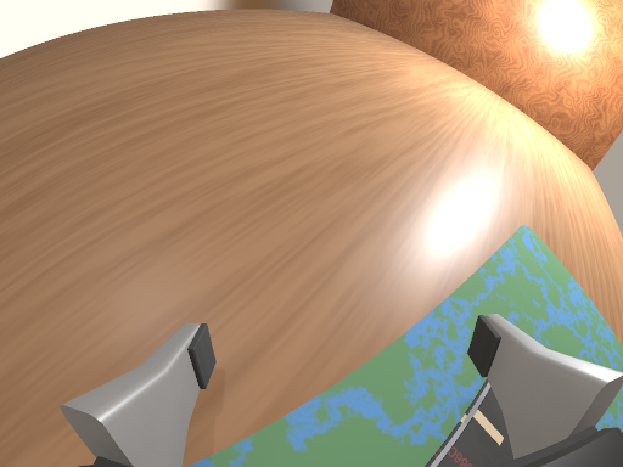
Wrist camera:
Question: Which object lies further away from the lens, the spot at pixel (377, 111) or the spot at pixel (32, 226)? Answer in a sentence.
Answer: Between the spot at pixel (32, 226) and the spot at pixel (377, 111), the one that lies farther from the camera is the spot at pixel (377, 111).

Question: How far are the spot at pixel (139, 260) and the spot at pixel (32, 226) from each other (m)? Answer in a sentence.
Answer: Measured point to point, the spot at pixel (139, 260) and the spot at pixel (32, 226) are 0.07 metres apart.

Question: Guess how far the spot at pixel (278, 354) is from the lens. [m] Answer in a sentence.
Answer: The spot at pixel (278, 354) has a depth from the camera of 0.12 metres.

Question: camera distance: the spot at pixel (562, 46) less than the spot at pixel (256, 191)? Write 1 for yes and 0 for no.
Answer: 0

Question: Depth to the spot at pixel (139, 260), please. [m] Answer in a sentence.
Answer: The camera depth at the spot at pixel (139, 260) is 0.13 metres.

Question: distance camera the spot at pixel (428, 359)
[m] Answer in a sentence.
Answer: The spot at pixel (428, 359) is at a depth of 0.13 metres.

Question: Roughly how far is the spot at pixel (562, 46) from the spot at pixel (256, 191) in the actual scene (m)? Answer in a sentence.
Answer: A string stretched from the spot at pixel (562, 46) to the spot at pixel (256, 191) would measure 0.90 metres.

